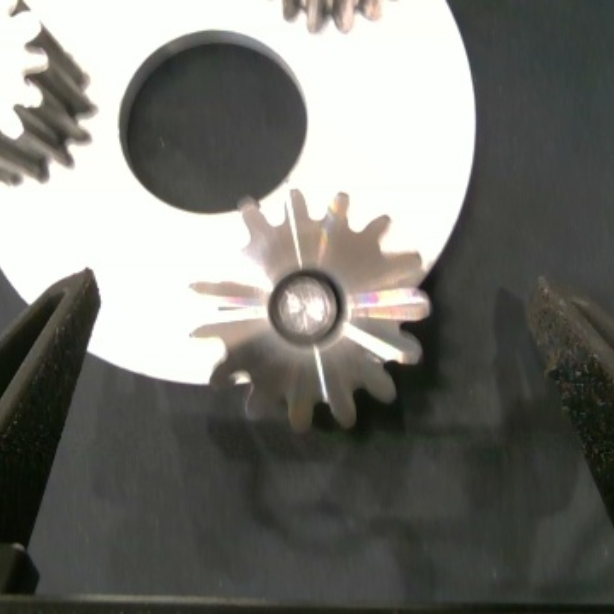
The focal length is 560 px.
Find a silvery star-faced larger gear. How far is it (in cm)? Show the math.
Location: (307, 324)
Opposite edges: (250, 417), (360, 230)
Apparent size = √((360 − 250)² + (417 − 230)²) = 217 px
Actual size ≈ 4.5 cm
Depth = focal length × actual size / apparent size = 560 × 4.5 / 217 = 11.6 cm
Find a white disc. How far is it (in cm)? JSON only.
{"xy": [382, 79], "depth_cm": 14.5}
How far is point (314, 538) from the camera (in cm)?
15.4
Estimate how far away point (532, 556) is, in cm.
15.3
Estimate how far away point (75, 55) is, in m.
0.146
